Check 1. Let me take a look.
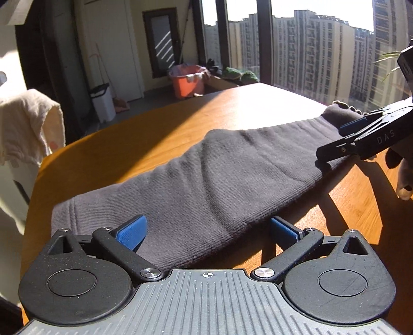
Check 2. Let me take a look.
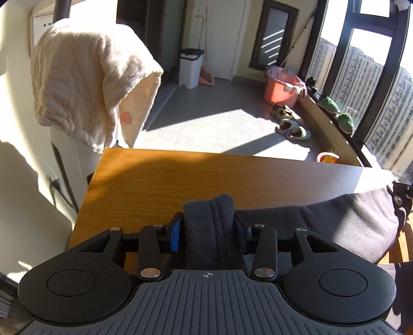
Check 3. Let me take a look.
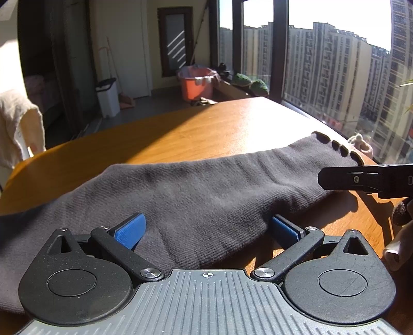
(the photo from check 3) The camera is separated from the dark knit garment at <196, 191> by 171 millimetres.
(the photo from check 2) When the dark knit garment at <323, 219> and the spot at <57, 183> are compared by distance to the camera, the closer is the dark knit garment at <323, 219>.
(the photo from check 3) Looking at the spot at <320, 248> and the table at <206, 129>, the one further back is the table at <206, 129>.
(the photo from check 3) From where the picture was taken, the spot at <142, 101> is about 2098 millimetres away.
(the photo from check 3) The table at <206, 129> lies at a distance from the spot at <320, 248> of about 253 millimetres.
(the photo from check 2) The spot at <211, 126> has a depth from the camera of 1331 millimetres.
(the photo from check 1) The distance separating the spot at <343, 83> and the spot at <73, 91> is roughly 2000 millimetres.
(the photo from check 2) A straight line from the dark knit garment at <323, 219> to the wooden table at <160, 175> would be 181 millimetres long.
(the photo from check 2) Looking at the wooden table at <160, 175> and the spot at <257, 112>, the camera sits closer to the wooden table at <160, 175>.
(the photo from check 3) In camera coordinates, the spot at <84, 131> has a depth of 1476 millimetres.
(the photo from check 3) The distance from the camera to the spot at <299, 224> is 145 millimetres.
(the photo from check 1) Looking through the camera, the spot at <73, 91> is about 1218 millimetres away.
